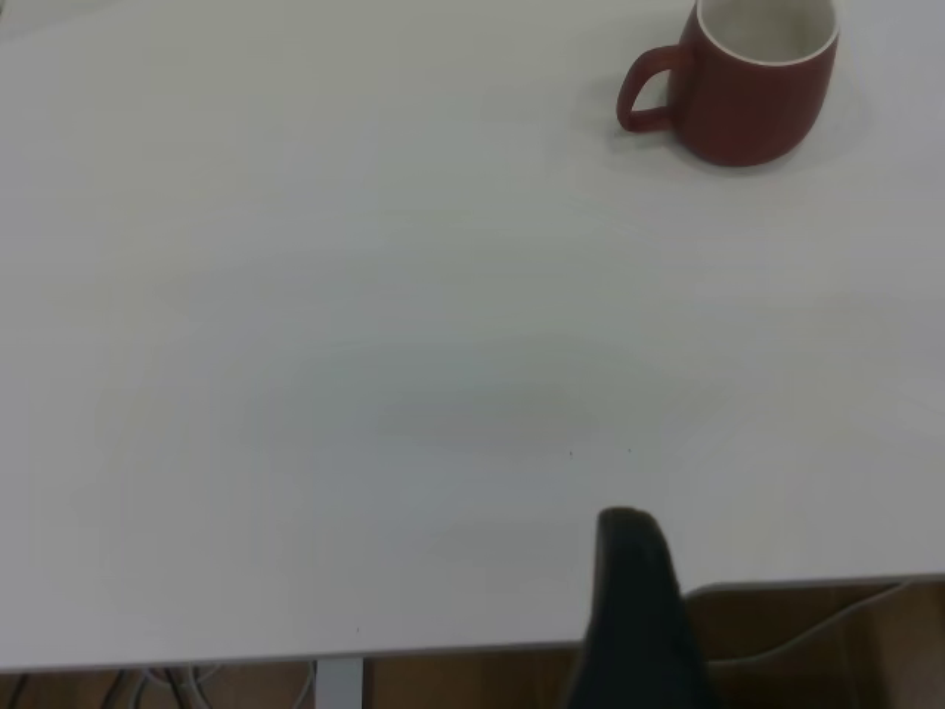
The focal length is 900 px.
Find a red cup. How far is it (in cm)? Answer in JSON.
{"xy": [749, 67], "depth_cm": 49.4}
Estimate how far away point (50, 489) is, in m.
0.500
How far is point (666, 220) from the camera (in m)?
0.560
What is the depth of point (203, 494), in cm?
49.5
